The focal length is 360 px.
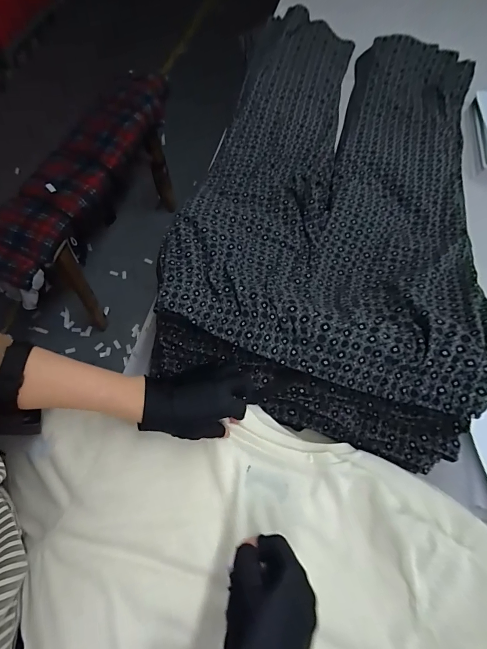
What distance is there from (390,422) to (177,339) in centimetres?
29.5

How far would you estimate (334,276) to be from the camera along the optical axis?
0.642 m

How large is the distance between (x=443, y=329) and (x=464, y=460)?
1.011 ft

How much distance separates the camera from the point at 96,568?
1.302ft

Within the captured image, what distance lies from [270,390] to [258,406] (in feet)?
0.118

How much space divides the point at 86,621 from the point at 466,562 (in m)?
0.430

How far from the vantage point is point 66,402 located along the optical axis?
0.365 m

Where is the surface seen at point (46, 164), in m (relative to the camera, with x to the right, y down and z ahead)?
(-0.680, -0.549, 1.134)

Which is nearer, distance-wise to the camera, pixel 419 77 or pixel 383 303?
pixel 383 303

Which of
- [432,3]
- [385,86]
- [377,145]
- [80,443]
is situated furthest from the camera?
[432,3]

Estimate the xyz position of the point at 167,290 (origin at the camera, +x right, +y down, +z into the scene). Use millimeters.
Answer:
(-100, -43, 442)

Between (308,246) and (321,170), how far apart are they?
0.825ft

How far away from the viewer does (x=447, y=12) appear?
61.50 inches

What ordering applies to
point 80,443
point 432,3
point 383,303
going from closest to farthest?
point 80,443, point 383,303, point 432,3

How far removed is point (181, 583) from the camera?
16.47 inches

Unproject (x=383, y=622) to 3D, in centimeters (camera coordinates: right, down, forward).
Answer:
(14.4, 32.4, 42.0)

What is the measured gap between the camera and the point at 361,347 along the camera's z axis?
1.534 feet

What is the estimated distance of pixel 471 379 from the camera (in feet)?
1.484

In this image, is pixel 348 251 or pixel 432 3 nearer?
pixel 348 251

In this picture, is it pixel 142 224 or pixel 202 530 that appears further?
pixel 142 224

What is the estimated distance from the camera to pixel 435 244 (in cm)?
71.7

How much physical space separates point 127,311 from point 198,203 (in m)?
1.081

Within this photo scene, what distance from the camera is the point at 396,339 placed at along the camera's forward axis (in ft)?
1.572
